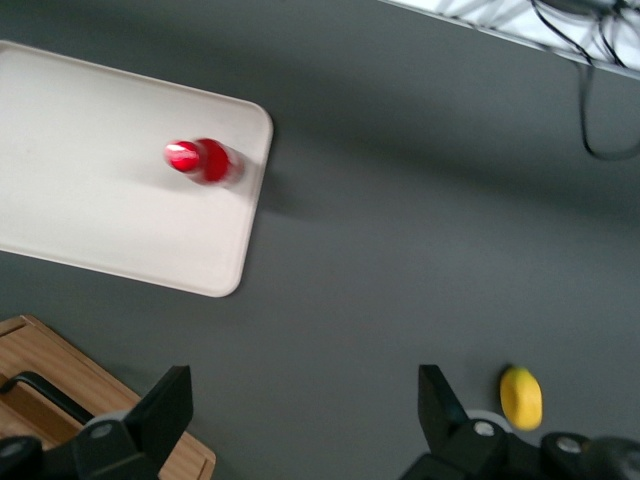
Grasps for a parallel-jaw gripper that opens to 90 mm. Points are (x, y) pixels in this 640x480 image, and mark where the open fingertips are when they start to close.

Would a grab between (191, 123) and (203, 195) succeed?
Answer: Yes

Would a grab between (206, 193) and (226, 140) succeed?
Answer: No

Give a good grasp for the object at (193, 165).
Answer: [[191, 188], [208, 134]]

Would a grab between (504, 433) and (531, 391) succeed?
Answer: No

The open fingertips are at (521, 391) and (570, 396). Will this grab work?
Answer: No

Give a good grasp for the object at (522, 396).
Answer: [[508, 422], [531, 368]]

